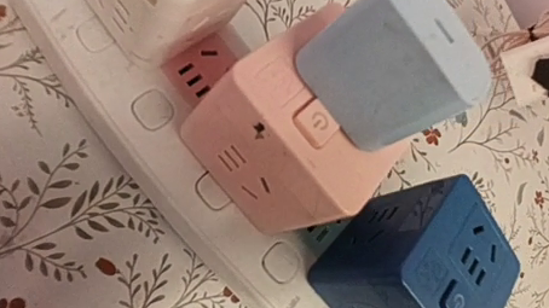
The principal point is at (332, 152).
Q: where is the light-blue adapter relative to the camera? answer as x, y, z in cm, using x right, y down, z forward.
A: (1.5, -2.4, 10.4)
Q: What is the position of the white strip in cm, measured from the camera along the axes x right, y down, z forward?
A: (-8.6, -3.1, 14.9)
